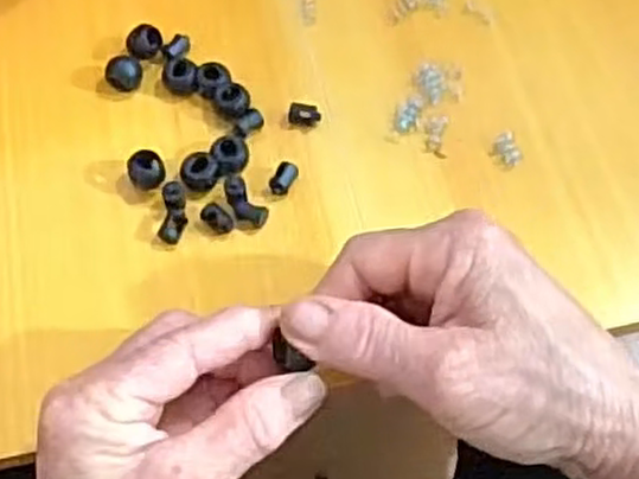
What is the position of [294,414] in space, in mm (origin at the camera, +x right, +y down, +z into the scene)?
(-9, 58, 300)

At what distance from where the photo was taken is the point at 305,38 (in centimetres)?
43.0

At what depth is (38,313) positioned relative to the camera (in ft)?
1.202

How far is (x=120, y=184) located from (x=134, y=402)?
5.41 inches

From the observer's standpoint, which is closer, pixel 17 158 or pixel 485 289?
pixel 485 289

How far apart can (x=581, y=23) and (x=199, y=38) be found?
0.187 meters

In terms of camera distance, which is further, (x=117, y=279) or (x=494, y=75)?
(x=494, y=75)

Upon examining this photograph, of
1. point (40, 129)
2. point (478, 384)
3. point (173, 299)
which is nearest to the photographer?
point (478, 384)

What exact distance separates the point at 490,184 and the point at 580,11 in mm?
109

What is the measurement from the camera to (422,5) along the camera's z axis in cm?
43.8

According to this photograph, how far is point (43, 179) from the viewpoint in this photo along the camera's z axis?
0.397m

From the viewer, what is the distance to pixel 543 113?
406mm

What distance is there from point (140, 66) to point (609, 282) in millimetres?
233

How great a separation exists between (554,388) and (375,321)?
59 millimetres

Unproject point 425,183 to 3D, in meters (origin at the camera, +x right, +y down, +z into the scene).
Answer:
(0.046, -0.025, 0.393)

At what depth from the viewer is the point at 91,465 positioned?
27.7cm

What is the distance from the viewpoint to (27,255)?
14.93 inches

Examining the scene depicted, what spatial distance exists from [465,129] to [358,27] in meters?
0.078

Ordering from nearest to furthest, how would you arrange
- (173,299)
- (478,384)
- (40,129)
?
(478,384)
(173,299)
(40,129)

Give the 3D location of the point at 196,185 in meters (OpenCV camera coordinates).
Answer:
(-0.055, -0.024, 0.385)

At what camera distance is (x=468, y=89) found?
41.4 centimetres

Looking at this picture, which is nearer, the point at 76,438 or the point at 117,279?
the point at 76,438

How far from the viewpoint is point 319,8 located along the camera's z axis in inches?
17.24
